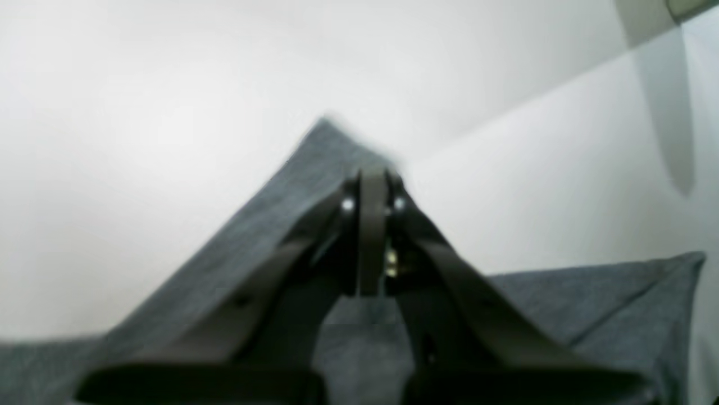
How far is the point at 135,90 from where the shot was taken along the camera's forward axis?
5.39 inches

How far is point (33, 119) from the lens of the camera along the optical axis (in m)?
0.123

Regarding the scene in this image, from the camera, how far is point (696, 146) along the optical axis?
0.273 m

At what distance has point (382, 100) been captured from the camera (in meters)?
0.178

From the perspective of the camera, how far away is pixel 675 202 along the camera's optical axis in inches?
10.02

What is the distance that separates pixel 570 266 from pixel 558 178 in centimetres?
6.2

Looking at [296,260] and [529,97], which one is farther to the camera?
[529,97]

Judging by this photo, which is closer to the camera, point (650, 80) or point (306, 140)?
point (306, 140)

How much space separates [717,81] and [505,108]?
0.284m

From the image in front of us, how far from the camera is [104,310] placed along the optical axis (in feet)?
0.397

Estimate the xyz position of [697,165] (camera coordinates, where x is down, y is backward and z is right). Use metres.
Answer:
(-0.036, -0.270, 0.300)

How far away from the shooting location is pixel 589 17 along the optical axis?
253 millimetres

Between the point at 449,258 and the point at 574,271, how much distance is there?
0.609 ft

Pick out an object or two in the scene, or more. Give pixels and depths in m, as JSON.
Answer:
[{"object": "cloth", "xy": [269, 225], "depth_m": 0.148}]

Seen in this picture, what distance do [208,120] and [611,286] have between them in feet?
0.934

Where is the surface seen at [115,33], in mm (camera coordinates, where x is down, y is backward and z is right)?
(-79, -138, -115)

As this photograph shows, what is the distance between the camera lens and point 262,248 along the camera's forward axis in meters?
0.145

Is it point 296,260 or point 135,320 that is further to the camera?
point 135,320
